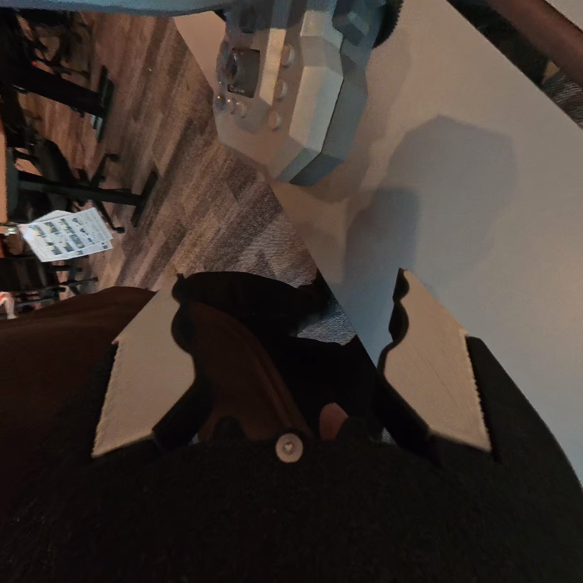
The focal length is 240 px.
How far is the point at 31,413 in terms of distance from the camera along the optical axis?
0.158 meters

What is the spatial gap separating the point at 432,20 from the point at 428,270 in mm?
146

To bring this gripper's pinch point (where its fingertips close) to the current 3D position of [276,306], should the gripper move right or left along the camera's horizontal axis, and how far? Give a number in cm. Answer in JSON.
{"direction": "left", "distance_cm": 3.0}

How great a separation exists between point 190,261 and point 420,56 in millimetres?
1724

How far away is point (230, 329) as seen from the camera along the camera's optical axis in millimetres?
291

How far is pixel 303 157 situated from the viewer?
80 millimetres

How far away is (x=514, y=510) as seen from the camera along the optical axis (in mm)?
47

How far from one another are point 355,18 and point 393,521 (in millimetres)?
114

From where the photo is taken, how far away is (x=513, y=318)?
0.137 meters

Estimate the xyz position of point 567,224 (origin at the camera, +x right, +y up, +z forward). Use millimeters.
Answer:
(136, 33, 121)

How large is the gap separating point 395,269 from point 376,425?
0.299 m

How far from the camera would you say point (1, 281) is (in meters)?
2.435

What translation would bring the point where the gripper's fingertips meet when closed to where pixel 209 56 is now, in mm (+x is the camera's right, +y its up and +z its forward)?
(-88, 240, 111)

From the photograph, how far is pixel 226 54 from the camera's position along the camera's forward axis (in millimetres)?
88

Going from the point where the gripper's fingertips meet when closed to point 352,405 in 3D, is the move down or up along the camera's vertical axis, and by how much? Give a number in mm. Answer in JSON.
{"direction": "down", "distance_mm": 176}

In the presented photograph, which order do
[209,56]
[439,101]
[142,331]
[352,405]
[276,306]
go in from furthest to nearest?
[276,306] → [352,405] → [209,56] → [439,101] → [142,331]

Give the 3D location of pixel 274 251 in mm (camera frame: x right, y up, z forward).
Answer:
(-84, 198, 1224)

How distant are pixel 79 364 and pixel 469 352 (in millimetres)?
253

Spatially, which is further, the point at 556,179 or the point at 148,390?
the point at 556,179

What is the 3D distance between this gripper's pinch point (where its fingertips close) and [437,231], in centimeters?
9.6

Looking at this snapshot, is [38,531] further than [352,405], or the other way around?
[352,405]

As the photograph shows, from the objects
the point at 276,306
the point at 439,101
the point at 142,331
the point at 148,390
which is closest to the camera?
the point at 148,390

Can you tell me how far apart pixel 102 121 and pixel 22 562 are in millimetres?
3208

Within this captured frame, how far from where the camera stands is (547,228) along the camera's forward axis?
0.410 feet

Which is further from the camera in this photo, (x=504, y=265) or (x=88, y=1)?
(x=504, y=265)

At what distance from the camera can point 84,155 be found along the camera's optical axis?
2.689 m

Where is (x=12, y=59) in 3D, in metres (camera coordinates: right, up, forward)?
(-2.003, 1.663, 1.757)
